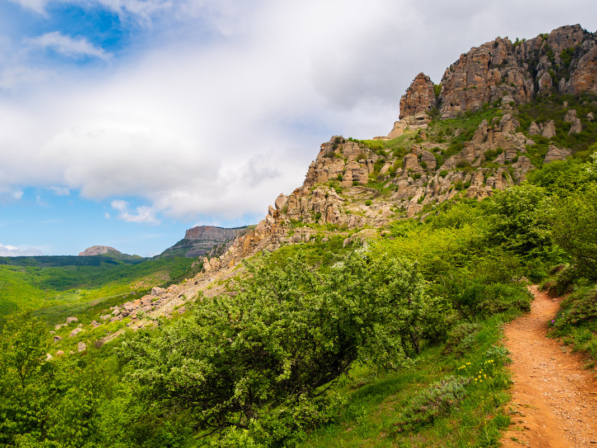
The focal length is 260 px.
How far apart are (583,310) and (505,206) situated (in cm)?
1950

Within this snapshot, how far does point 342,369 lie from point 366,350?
197 cm

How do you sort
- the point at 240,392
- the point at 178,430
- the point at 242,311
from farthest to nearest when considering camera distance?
the point at 178,430, the point at 242,311, the point at 240,392

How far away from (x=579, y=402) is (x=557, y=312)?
7.46m

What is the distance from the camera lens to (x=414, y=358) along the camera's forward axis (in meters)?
14.2

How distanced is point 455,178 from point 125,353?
289ft

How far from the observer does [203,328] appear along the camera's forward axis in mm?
10180

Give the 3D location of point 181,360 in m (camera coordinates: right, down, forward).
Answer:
(-4.32, 5.02, 9.64)

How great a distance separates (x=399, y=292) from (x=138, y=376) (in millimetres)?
10694

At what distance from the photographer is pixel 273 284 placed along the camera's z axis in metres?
12.4

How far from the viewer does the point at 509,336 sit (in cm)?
1144

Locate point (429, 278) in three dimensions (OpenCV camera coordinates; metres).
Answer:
(10.84, 4.49, 21.70)

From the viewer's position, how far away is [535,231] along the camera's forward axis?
2211 cm

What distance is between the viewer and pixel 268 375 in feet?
34.8

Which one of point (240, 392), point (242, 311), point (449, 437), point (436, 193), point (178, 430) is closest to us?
point (449, 437)

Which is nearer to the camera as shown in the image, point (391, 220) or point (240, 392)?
point (240, 392)

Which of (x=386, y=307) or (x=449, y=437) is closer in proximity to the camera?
(x=449, y=437)

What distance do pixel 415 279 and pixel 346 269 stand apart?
3615 millimetres

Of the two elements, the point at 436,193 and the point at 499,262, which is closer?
the point at 499,262

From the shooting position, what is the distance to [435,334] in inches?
621

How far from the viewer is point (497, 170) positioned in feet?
234

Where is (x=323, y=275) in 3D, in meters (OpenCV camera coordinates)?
(1.16, 2.36, 12.02)

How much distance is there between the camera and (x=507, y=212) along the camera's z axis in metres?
26.3
